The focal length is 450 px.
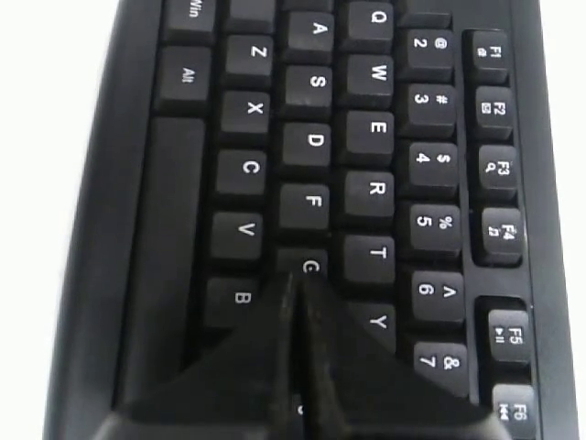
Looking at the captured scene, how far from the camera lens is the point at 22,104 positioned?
0.509ft

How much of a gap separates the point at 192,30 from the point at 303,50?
0.118 feet

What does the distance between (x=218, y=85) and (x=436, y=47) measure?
0.229 feet

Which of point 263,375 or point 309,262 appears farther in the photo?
point 309,262

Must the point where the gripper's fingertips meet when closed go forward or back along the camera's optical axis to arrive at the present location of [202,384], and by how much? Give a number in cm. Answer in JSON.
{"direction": "back", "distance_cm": 5.5}

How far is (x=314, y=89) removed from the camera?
140 mm

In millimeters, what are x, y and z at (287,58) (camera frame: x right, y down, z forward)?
(-2, -45, 143)

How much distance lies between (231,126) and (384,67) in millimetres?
51

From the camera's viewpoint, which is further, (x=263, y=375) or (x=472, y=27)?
(x=472, y=27)

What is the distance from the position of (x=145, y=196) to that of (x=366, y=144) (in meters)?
0.07

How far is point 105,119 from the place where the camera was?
14.3 centimetres

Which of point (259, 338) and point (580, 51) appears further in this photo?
point (580, 51)

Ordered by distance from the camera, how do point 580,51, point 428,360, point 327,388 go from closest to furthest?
point 327,388 < point 428,360 < point 580,51

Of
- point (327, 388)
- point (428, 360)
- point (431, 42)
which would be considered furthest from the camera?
point (431, 42)

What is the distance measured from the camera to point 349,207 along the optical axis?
0.13 meters

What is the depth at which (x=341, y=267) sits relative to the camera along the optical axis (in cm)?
12.8

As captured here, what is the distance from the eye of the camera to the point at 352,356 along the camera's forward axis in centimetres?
7.4

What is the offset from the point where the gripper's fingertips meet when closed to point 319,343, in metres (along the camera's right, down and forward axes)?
(0.003, -0.009, -0.041)

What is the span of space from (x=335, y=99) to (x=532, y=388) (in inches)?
3.86

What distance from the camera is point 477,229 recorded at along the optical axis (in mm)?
131

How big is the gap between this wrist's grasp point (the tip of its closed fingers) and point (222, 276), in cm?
2.6

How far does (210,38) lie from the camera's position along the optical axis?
0.474 feet

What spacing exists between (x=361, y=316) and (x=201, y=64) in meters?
0.09

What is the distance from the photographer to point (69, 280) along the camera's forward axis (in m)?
0.13

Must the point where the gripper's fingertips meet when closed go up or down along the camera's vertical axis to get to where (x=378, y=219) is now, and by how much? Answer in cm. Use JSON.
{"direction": "up", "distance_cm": 2.8}

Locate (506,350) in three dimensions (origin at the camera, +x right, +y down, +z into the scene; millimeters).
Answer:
(58, 40, 123)

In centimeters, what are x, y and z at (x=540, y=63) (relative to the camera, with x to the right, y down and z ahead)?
(8.0, -4.4, 14.6)
